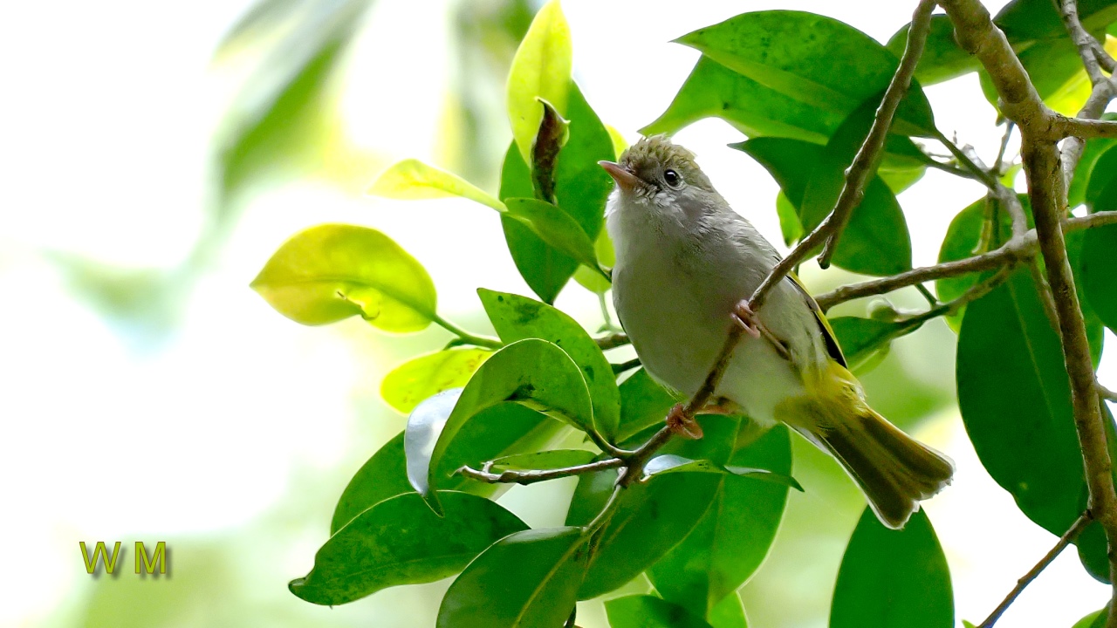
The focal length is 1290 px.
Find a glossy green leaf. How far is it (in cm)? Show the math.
Position in the image: (810, 62)
Edge pixels: (685, 35), (928, 104)
Apparent size = √((928 − 685)² + (104 − 35)²) = 253 px
Actual size ≈ 5.8 cm
Depth = focal length × actual size / apparent size = 1290 × 5.8 / 253 = 29.6 cm
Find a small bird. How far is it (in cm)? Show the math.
Position in the image: (784, 337)
Edge pixels: (600, 162), (914, 511)
Apparent size = √((914 − 600)² + (511 − 162)²) = 469 px
Actual size ≈ 11.9 cm
Depth = focal length × actual size / apparent size = 1290 × 11.9 / 469 = 32.7 cm
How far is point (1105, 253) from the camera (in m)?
0.285
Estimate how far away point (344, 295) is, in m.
0.316
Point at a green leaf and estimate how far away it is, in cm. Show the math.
Position in the image: (1021, 404)
Edge pixels: (994, 290), (1054, 533)
Apparent size = √((1054 − 994)² + (533 − 290)²) = 250 px
Actual size ≈ 5.8 cm
Depth = focal length × actual size / apparent size = 1290 × 5.8 / 250 = 29.9 cm
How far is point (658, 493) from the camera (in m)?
0.282
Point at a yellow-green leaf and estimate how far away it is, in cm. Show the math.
Position in the image: (347, 278)
Edge pixels: (265, 267), (435, 294)
Apparent size = √((435 − 265)² + (294 − 267)²) = 172 px
Actual size ≈ 4.2 cm
Depth = focal length × actual size / apparent size = 1290 × 4.2 / 172 = 31.5 cm
